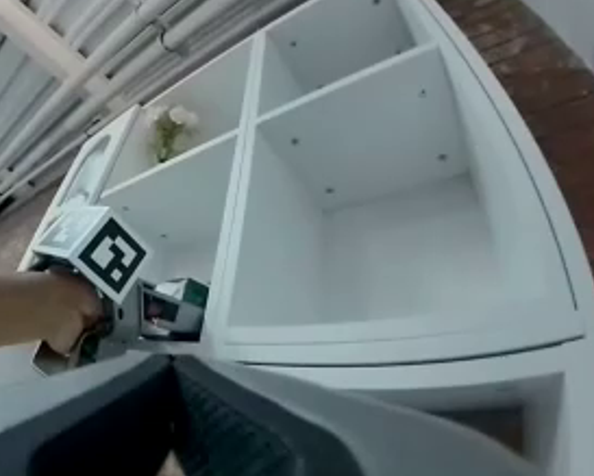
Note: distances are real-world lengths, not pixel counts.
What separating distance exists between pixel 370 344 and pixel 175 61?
1557mm

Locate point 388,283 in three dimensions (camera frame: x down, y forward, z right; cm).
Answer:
(7.1, 54.0, 14.2)

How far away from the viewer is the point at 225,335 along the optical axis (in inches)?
12.48

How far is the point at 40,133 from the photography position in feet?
5.521

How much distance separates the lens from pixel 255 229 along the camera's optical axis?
409 millimetres

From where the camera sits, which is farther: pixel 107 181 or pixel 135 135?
pixel 135 135

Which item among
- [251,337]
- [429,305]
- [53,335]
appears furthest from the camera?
[429,305]

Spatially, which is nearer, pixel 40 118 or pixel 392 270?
pixel 392 270

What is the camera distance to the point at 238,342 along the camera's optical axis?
0.307 m

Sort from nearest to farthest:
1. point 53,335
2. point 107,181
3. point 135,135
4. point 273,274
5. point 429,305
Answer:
point 53,335, point 273,274, point 429,305, point 107,181, point 135,135

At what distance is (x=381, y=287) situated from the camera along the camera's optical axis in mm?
542

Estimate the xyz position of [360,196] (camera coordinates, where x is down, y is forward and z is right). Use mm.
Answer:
(-72, 611, 114)

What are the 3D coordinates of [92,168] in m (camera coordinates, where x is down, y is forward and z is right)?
(-0.183, 0.759, -0.548)

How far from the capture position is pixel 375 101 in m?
0.430

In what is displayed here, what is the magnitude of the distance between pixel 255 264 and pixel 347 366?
0.173 m

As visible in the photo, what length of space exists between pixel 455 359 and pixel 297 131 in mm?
360

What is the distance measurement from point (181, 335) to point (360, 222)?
0.385m

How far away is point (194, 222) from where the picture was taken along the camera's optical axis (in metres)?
0.710

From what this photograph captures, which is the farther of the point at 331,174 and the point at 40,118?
the point at 40,118

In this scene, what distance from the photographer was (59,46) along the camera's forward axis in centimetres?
143.7

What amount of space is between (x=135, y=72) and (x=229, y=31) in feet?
1.701

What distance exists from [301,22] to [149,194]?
488mm

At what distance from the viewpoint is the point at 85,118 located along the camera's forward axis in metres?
1.568
